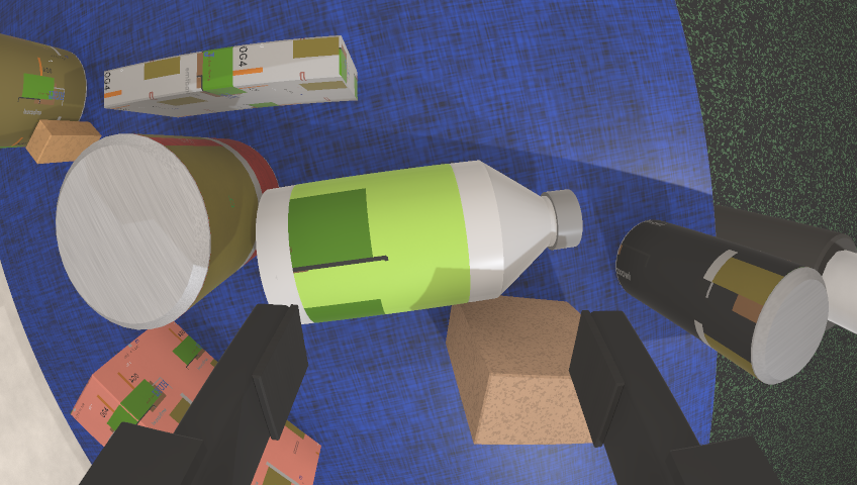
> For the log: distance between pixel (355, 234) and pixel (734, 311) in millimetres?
163
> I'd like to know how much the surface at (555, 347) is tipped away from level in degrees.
90
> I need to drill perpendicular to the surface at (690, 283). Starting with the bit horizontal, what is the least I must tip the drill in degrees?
0
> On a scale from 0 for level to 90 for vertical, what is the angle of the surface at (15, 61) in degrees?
90
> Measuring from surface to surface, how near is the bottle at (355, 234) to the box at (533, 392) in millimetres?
6
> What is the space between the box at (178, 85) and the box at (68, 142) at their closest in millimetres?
60
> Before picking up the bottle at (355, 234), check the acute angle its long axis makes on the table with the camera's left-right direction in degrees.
7
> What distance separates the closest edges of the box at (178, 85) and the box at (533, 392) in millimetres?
123
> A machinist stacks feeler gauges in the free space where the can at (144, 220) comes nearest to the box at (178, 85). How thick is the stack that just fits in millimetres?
16
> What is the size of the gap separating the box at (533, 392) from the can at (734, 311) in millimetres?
36
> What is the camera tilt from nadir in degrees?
12
